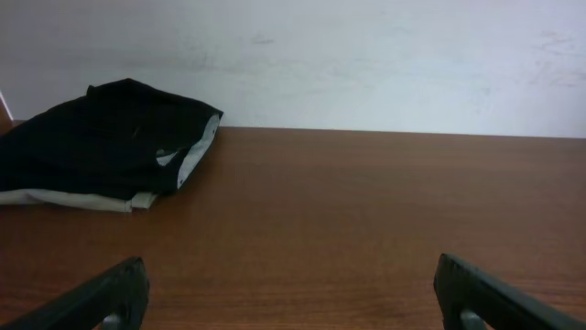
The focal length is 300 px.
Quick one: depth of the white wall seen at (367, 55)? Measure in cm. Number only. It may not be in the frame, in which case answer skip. 57
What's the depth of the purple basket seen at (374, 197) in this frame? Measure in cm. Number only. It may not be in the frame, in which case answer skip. skip
